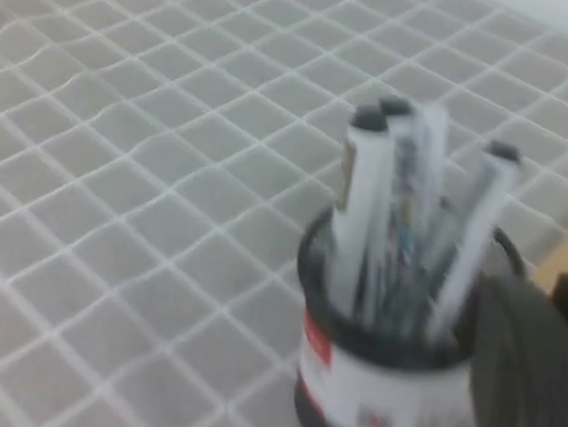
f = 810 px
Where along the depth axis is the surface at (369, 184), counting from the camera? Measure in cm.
It's 33.9 centimetres away.
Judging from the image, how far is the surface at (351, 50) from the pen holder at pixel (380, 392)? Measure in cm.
Straight line: 38.5 centimetres.
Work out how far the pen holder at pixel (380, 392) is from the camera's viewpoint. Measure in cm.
33.8 centimetres from the camera.
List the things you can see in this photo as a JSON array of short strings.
["round holder with a black rim", "white pens or markers with dark ends", "grey surface with a white grid", "dark object at the right edge", "tan object at the right edge"]
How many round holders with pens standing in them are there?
Just one
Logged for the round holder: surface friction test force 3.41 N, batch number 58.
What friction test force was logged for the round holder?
The logged friction test force for the round holder is 3.41 N.
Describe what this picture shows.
A blurry close view shows a round holder with a black rim and several white pens or markers in it, standing on a grey surface with a white grid pattern.
